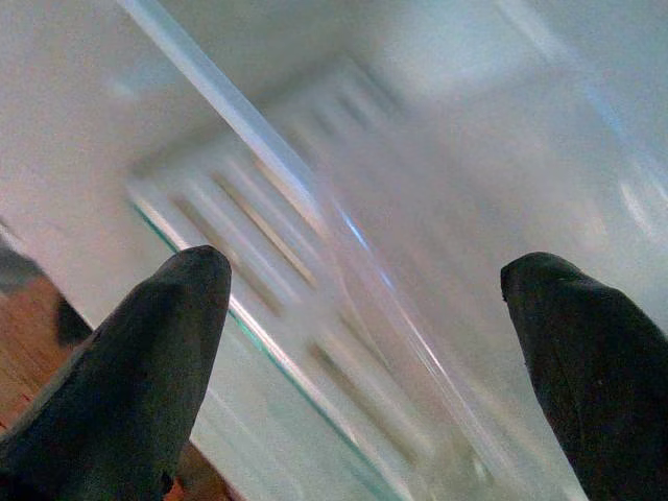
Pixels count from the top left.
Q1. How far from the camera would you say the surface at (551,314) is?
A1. 0.080 meters

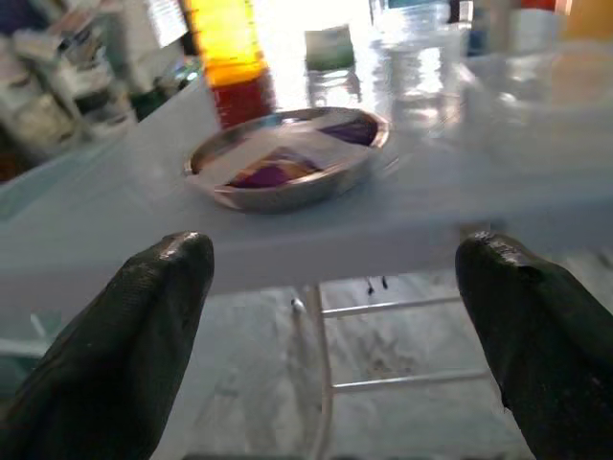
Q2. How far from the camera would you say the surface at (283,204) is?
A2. 0.282 meters

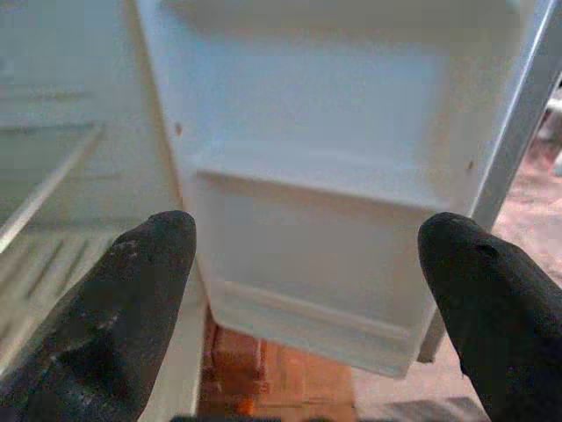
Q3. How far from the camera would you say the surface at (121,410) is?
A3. 0.065 meters

